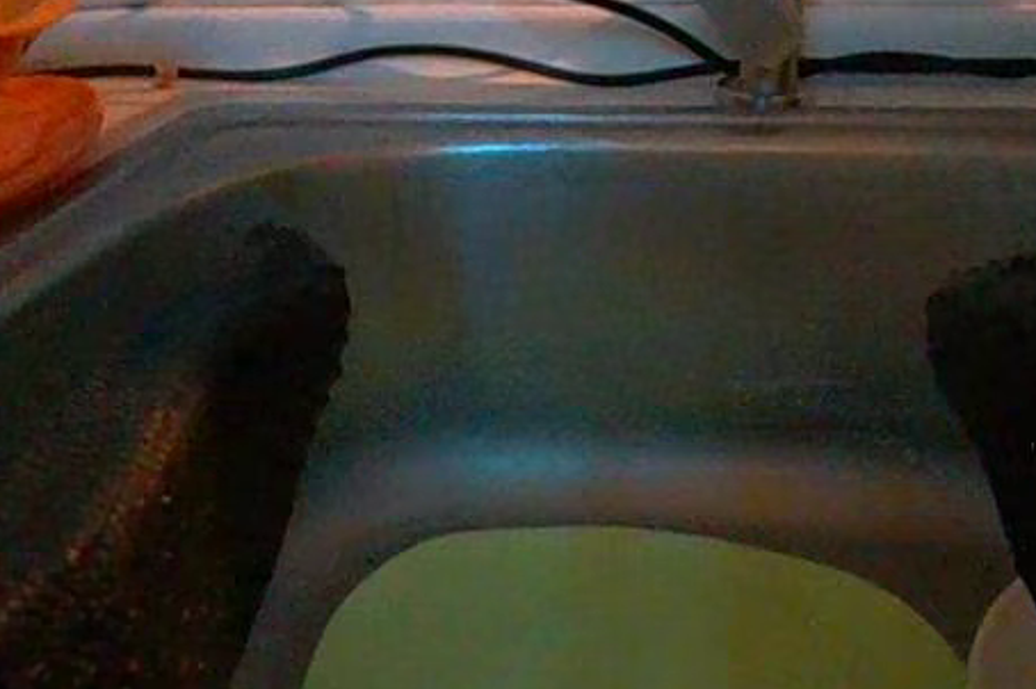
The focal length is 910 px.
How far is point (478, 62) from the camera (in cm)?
45.1
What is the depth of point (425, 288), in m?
0.386
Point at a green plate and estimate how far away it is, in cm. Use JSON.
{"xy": [628, 660], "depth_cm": 32.0}
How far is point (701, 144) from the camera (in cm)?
38.0
